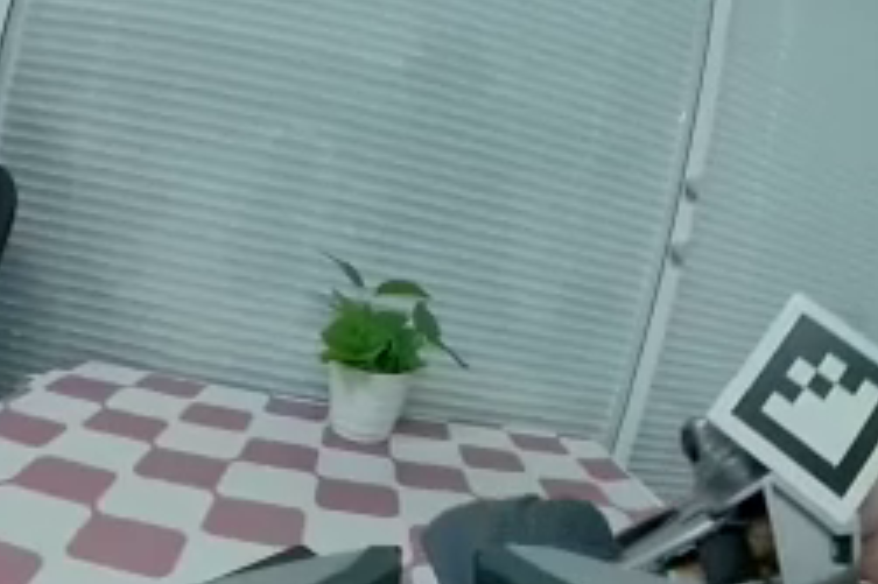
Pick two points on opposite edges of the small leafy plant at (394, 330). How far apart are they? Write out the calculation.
Actual span ≈ 11.9 cm
Endpoints: (391, 370), (399, 280)
Apparent span = √((399 - 391)² + (370 - 280)²) = 90 px
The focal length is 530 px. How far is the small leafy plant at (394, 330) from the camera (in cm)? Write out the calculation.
Distance from the camera = focal length × actual span / apparent span = 530 × 11.9 / 90 = 70.1 cm
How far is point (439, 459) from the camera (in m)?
0.65
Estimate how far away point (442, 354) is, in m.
0.80
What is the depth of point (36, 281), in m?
0.69
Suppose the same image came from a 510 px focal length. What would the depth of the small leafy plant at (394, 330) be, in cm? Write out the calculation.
Distance from the camera = focal length × actual span / apparent span = 510 × 11.9 / 90 = 67.4 cm
